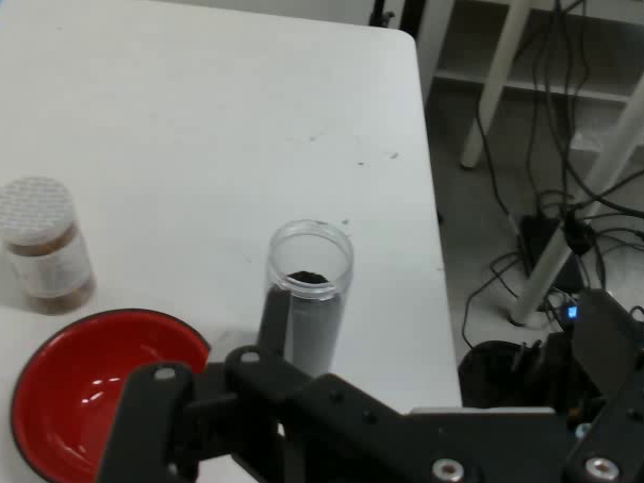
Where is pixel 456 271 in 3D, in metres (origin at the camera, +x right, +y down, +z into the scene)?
(0.294, 0.067, 1.408)

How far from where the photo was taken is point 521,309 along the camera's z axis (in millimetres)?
1313

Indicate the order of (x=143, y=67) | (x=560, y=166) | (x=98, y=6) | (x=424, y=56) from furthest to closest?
(x=560, y=166) > (x=424, y=56) > (x=98, y=6) > (x=143, y=67)

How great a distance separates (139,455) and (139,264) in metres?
0.569

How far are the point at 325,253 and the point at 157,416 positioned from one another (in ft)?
1.238

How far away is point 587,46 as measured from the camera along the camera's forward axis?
62.28 inches

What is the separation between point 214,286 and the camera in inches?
25.49

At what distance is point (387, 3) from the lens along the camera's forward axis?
1335mm

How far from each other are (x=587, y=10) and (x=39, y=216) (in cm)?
119.8

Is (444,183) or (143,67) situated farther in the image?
(444,183)

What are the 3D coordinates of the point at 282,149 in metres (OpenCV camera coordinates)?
(-0.048, -0.113, 0.785)

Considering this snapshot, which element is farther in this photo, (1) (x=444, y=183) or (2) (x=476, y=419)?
(1) (x=444, y=183)

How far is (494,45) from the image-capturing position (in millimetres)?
1592

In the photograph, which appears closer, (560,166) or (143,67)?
(143,67)

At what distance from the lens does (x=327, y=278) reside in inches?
19.95

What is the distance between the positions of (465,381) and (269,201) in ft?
2.120

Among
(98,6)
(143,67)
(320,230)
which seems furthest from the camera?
(98,6)

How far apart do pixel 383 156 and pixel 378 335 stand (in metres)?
0.258

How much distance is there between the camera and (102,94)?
0.813 m

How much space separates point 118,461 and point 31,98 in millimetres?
788

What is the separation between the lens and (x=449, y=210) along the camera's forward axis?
1.518m

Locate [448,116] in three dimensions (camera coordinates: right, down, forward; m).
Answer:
(0.342, -0.339, 1.737)

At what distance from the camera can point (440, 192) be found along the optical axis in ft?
5.096
